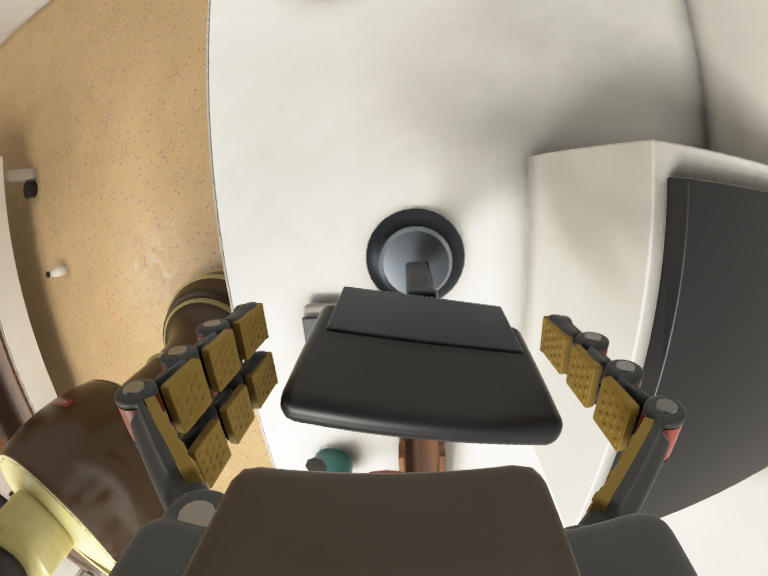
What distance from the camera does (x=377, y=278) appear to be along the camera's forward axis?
389 millimetres

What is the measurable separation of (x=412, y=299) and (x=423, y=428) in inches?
4.20

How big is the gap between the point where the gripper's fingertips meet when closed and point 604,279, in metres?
0.156

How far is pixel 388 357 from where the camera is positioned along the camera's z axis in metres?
0.174

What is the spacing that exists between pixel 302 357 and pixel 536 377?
11.8cm

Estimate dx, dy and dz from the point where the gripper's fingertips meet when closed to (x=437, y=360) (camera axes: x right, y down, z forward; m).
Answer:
(0.017, 0.012, 0.009)

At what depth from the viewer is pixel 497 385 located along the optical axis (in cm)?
16.0

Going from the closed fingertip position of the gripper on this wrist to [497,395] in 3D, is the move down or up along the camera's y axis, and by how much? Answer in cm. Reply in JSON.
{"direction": "down", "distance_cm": 2.5}

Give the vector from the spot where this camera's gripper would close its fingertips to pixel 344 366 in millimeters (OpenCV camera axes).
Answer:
(-28, 12, -4)

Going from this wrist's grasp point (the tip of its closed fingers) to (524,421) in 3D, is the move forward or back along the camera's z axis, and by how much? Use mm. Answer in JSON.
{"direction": "back", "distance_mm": 27}

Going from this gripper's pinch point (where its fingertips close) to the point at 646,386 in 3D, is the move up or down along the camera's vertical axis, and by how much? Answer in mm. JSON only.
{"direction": "down", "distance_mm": 37}

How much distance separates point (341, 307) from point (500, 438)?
0.117 m

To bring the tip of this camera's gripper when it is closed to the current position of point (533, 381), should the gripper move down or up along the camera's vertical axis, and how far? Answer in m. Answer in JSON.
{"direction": "down", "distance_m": 0.022}

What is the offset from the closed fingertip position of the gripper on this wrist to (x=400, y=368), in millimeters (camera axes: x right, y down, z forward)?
(-2, 14, 0)

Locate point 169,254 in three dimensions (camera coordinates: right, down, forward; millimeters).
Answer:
(-893, -139, 1305)

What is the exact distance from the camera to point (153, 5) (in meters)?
0.979

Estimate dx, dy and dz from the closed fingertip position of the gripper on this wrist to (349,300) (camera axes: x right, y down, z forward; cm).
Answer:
(-3.1, -1.7, 5.5)

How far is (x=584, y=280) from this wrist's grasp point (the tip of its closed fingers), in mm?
171

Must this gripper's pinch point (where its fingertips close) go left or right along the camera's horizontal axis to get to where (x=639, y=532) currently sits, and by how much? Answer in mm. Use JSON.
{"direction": "right", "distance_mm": 27}

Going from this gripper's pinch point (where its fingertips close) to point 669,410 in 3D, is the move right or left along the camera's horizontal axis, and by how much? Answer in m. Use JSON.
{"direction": "right", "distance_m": 0.073}
